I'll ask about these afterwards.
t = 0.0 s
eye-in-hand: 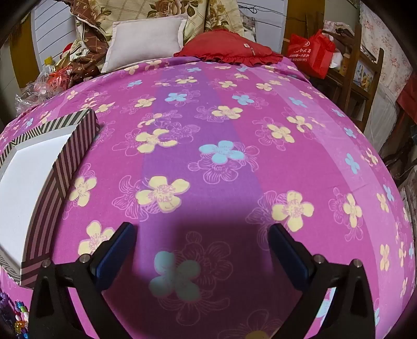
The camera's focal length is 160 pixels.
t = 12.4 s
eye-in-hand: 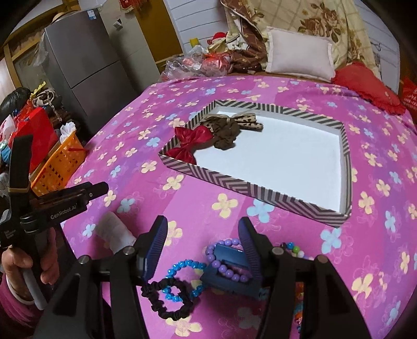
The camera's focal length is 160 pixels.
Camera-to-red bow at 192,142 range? ~30.9cm.
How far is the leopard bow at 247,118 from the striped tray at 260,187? ~18.9cm.
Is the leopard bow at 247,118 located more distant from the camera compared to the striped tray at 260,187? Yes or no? Yes.
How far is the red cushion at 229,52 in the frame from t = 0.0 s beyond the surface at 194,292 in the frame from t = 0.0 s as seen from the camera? ~31.0cm.
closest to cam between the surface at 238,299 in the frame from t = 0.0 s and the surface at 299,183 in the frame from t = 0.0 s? The surface at 238,299 in the frame from t = 0.0 s.
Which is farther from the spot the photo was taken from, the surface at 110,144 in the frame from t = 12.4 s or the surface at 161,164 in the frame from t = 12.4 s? The surface at 110,144 in the frame from t = 12.4 s.
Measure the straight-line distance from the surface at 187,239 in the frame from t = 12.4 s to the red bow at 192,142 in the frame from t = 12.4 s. ~18.4cm.
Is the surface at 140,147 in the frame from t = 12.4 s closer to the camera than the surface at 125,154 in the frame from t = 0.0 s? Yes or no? No.
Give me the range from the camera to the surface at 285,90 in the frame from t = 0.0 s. ~28.7cm.
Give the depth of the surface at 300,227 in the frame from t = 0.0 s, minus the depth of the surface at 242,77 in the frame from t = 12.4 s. -48.6cm.
